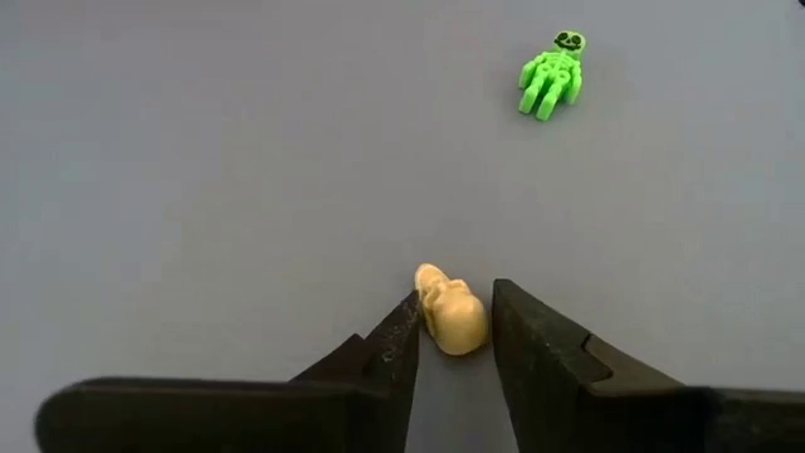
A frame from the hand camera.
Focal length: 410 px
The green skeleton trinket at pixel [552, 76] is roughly 19 millimetres across.
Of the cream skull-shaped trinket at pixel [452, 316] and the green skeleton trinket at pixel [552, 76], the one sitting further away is the green skeleton trinket.
